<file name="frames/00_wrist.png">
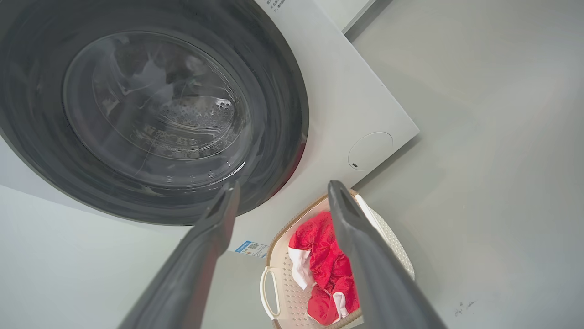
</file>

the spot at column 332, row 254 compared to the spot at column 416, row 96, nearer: spot at column 332, row 254
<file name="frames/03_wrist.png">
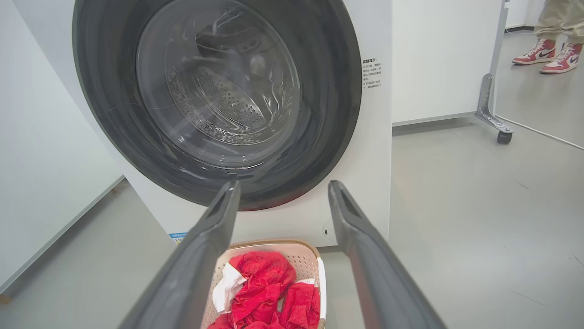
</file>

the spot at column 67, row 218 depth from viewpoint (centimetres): 83.0
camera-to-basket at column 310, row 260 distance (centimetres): 50.1
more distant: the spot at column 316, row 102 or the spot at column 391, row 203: spot at column 391, row 203
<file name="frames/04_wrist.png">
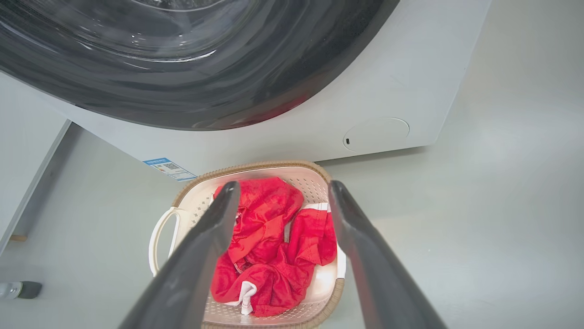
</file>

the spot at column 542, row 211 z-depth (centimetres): 32.7
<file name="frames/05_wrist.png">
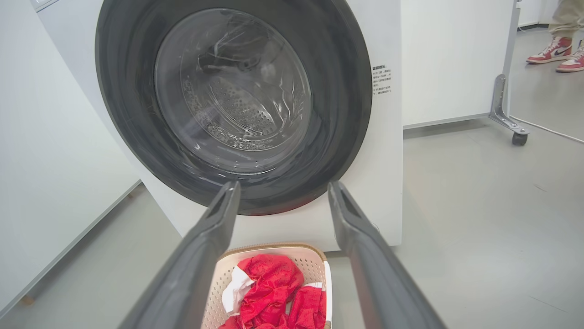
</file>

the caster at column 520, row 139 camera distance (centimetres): 83.8
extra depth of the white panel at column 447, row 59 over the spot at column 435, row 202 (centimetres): 14.3
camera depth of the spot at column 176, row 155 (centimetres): 49.7
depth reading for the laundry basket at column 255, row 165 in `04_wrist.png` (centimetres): 36.8
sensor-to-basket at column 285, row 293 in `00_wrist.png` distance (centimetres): 52.1
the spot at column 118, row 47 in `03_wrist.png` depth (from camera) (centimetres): 35.5
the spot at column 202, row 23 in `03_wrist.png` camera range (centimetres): 36.0
